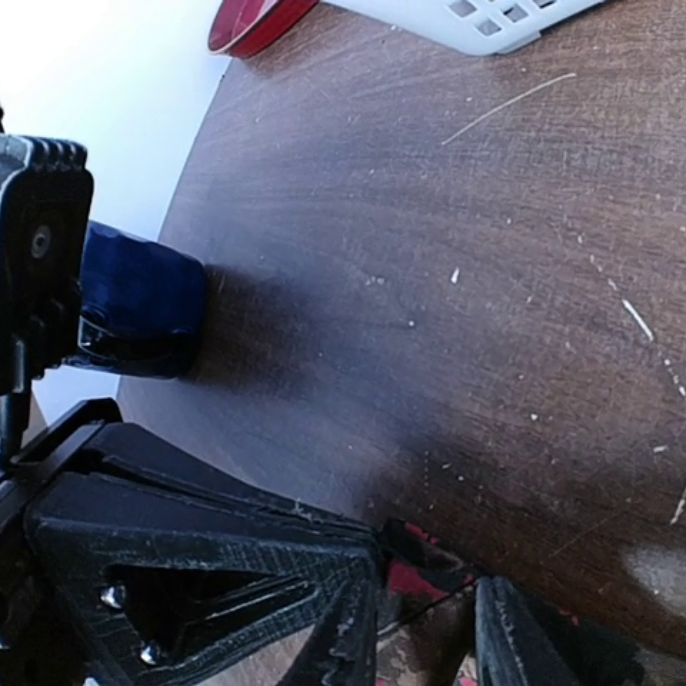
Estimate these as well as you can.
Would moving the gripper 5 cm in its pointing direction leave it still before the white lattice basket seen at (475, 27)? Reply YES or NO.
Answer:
YES
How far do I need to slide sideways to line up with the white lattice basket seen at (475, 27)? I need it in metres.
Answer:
My estimate is 0.017 m right.
